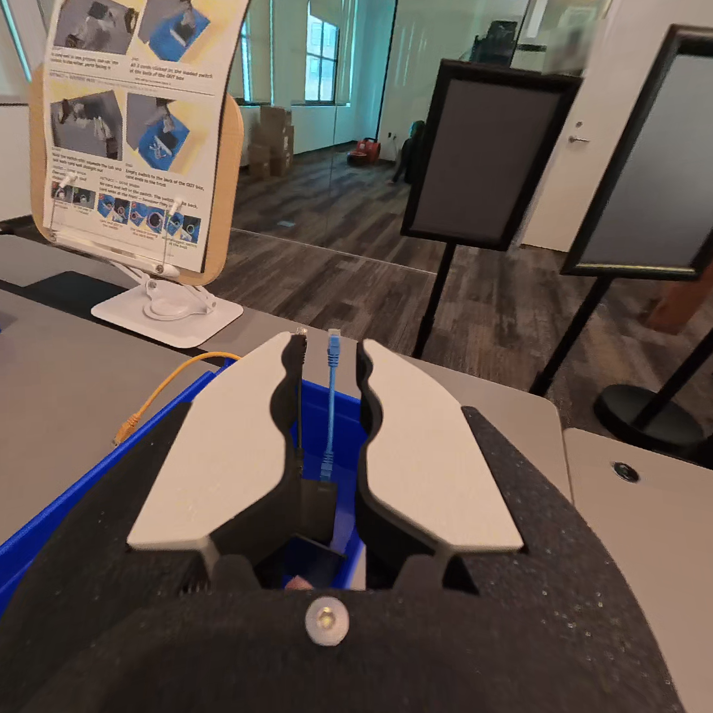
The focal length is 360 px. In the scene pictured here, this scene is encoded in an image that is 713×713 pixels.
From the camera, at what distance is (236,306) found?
0.675 m

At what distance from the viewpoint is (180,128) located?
1.427 ft

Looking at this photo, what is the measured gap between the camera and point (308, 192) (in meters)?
4.530

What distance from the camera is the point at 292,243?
9.965ft

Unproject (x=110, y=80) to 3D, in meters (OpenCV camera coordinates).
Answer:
(-0.314, -0.349, 0.446)

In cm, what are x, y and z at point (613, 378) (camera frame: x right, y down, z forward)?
(130.7, 11.9, 198.5)

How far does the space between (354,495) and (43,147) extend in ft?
2.085

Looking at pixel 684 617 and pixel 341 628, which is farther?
pixel 684 617

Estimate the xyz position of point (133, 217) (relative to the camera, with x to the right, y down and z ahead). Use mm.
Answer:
(-307, -188, 473)

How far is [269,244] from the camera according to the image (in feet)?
9.675

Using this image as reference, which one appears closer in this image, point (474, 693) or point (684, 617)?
point (474, 693)

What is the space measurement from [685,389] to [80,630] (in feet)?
8.505

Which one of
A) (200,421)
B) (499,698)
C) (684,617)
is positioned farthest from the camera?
(684,617)

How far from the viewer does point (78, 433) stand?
0.399 meters

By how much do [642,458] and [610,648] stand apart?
638mm

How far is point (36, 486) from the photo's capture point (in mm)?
341

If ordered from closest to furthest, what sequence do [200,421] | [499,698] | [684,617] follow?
[499,698]
[200,421]
[684,617]

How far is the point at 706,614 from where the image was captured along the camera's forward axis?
1.254ft

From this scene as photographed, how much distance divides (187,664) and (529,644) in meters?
0.043

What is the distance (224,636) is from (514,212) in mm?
914

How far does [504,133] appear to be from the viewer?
28.77 inches

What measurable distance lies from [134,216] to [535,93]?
711 mm

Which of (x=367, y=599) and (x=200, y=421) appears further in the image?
(x=200, y=421)
